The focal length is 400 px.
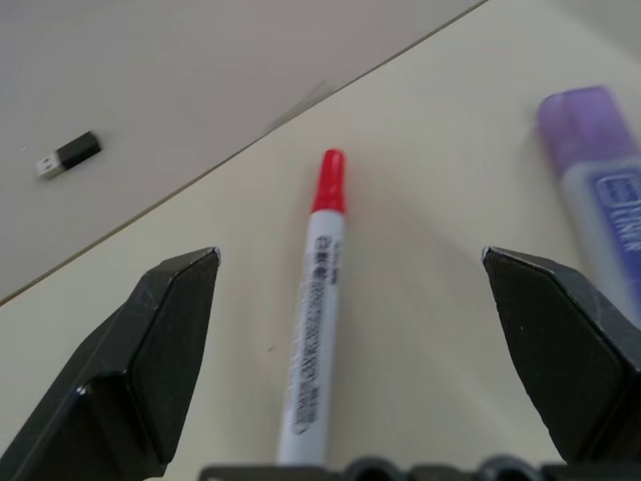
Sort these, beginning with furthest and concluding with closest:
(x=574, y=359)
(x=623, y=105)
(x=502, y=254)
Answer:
(x=623, y=105), (x=502, y=254), (x=574, y=359)

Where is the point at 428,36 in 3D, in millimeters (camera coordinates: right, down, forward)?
(56, -107, 205)

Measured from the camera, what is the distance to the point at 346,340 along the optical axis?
5.63 inches

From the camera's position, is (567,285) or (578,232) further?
(578,232)

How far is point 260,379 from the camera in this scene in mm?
142

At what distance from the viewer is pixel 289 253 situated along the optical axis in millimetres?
164

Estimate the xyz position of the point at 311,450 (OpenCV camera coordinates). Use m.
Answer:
(-0.003, 0.066, 0.124)

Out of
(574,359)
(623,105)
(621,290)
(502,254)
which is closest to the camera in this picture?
(574,359)

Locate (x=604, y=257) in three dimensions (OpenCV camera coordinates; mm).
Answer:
(94, 5, 130)

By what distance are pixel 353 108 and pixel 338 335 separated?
0.364 feet

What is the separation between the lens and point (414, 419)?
127 millimetres

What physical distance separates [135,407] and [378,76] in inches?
7.31

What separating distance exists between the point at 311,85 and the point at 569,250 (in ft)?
0.467

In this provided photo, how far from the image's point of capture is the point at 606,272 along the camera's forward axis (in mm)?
128

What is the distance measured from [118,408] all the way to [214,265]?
0.048m

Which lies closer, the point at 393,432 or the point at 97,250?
the point at 393,432

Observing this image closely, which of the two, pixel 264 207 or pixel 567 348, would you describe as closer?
pixel 567 348

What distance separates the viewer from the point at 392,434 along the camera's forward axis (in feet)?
0.416

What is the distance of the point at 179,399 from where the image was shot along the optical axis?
0.074 m

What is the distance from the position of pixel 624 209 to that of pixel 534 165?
0.125ft

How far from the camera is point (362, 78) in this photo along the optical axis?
201 millimetres

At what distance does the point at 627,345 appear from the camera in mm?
61

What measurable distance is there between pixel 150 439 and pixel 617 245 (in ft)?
0.468
